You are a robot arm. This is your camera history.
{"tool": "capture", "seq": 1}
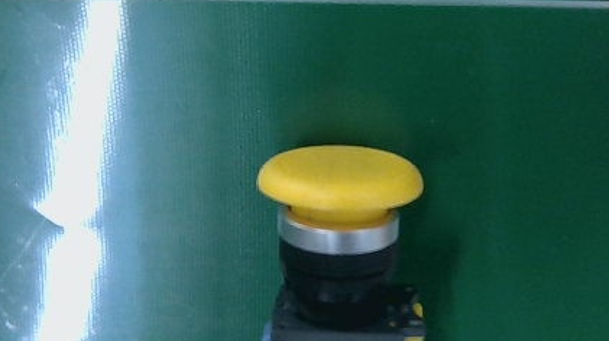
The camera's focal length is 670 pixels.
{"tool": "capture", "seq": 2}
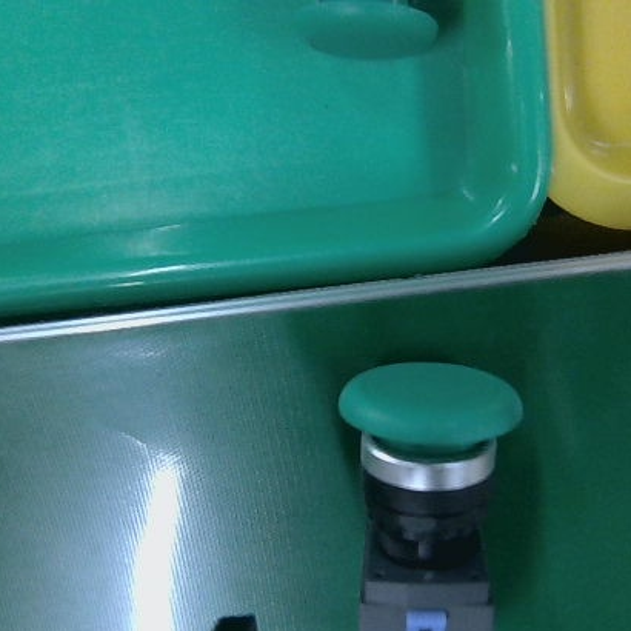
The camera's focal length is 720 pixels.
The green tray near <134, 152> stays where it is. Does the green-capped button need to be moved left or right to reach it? left
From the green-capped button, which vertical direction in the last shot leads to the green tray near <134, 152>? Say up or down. up
